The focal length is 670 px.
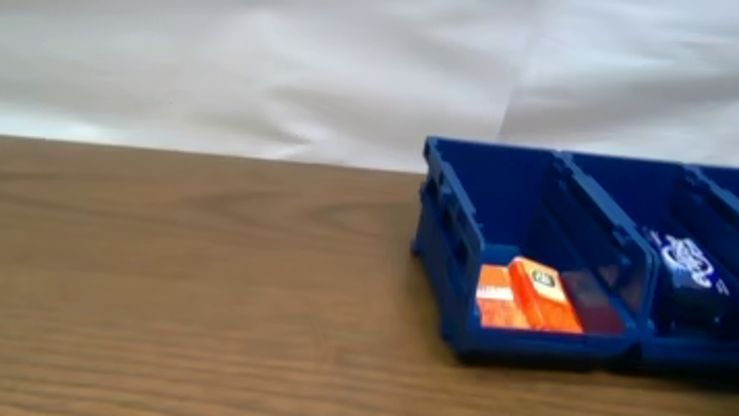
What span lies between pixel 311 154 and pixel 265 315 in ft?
0.734

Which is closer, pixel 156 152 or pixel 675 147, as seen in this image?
pixel 156 152

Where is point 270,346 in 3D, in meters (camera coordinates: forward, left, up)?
(0.387, 0.059, -0.082)

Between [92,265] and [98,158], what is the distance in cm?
17.2

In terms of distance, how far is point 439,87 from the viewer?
1.918 ft

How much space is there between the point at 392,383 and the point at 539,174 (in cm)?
19.9

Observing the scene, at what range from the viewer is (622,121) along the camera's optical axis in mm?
619

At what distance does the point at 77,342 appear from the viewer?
0.360m

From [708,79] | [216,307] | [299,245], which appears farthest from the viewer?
[708,79]

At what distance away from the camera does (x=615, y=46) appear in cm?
58.5

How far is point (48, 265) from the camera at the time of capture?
0.419 meters

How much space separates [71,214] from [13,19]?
0.564 ft

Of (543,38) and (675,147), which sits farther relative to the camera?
(675,147)

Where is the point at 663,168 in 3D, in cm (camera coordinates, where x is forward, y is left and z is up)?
(51.3, -20.9, 2.7)

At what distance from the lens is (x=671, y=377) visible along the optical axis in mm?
427

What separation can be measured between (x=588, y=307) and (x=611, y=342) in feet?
0.099

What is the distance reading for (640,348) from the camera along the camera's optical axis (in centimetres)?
39.7

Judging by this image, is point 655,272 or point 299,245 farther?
point 299,245

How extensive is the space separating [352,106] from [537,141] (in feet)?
0.551

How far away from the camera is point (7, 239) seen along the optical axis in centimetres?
43.8

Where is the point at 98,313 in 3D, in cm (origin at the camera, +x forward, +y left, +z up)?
(38.6, 16.4, -6.3)

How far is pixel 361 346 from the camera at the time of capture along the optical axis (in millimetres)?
402

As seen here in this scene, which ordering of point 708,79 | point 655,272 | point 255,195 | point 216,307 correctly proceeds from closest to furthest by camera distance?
point 655,272 → point 216,307 → point 255,195 → point 708,79
